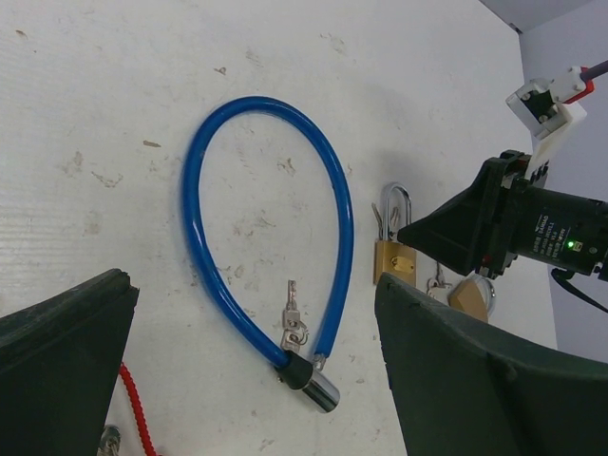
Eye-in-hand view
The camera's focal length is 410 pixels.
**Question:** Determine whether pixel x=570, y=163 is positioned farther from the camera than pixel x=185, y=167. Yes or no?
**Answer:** yes

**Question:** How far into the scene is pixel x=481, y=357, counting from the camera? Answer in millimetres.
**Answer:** 78 millimetres

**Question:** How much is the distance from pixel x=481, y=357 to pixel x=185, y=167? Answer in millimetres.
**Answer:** 247 millimetres

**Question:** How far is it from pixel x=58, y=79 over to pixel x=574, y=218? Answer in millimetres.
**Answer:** 367 millimetres

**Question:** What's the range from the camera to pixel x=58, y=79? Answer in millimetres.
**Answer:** 239 millimetres

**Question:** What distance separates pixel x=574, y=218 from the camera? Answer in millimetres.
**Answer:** 318 millimetres

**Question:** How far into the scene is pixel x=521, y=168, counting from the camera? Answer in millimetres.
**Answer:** 335 millimetres

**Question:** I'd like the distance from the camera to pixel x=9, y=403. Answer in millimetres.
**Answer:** 74 millimetres

